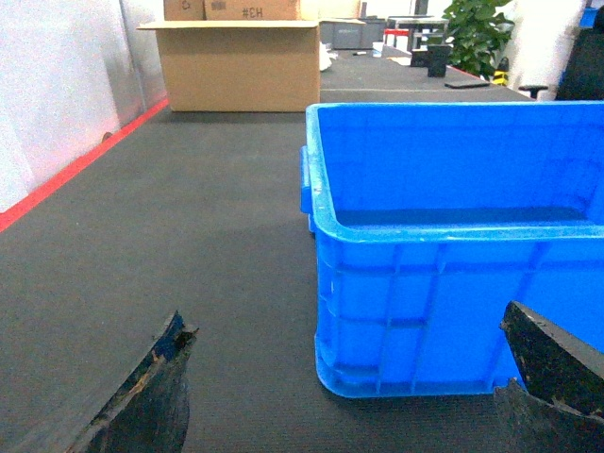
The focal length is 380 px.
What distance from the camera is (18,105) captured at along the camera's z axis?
0.678m

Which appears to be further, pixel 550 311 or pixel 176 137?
pixel 176 137

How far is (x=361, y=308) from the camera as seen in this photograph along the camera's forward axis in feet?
0.872

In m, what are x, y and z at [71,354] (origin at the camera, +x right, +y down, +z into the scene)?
(-0.233, 0.116, 0.370)

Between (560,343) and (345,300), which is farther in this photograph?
(345,300)

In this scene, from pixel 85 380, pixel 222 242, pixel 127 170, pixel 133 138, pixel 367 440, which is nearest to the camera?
pixel 367 440

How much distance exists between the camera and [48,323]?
0.406m

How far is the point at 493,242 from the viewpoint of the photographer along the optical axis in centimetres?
23.2

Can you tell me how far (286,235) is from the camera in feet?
1.800

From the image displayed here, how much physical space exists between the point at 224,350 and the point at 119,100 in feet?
2.931

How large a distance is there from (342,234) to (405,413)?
17.7 cm

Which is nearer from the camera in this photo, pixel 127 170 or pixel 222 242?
pixel 222 242

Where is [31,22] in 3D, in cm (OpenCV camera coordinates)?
(-52.0, -40.1, 71.3)

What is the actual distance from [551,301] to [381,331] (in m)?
0.118

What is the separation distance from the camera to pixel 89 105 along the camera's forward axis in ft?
2.876

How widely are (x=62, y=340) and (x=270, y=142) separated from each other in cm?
64.9

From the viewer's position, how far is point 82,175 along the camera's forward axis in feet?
2.482

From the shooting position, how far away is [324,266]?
26.9 cm

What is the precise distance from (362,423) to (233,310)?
181 mm

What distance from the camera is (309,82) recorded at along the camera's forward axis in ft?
3.525

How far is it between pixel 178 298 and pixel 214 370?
11.8 centimetres

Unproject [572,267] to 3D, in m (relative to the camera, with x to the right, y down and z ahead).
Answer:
(0.169, 0.021, 0.244)

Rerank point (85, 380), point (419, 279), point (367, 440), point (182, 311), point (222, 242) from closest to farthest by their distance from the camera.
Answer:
1. point (419, 279)
2. point (367, 440)
3. point (85, 380)
4. point (182, 311)
5. point (222, 242)
